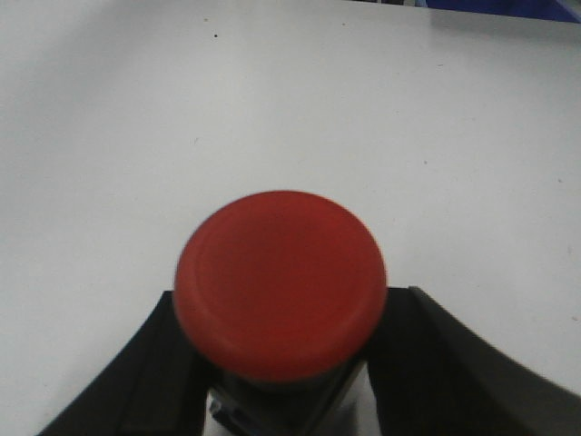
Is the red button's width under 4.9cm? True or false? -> True.
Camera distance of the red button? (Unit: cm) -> 8.0
